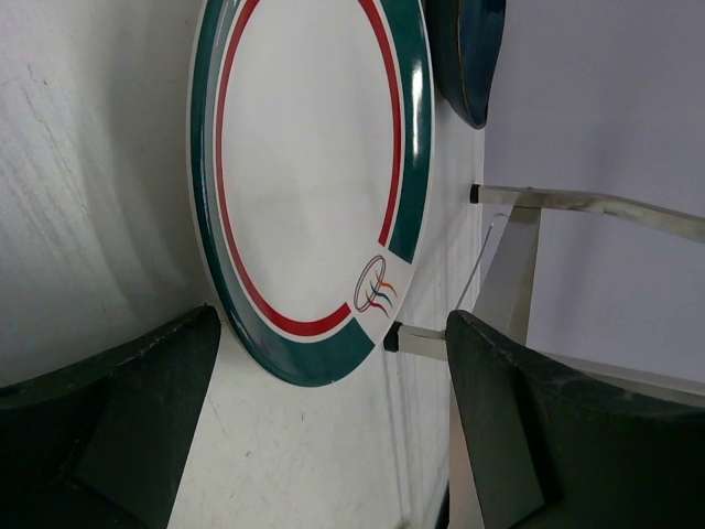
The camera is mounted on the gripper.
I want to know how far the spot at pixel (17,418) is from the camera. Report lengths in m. Roughly 0.061 meters.
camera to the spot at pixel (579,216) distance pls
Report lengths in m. I'd estimate 0.566 meters.
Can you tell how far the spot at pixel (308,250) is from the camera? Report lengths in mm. Roughly 198 millimeters from the viewpoint.
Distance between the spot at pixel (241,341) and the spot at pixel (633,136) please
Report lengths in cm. Roughly 53.8 centimeters in a straight line.
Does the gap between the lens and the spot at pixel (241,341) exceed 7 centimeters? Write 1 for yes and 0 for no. 1
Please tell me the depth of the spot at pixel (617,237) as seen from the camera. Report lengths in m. Maybe 0.560 meters.
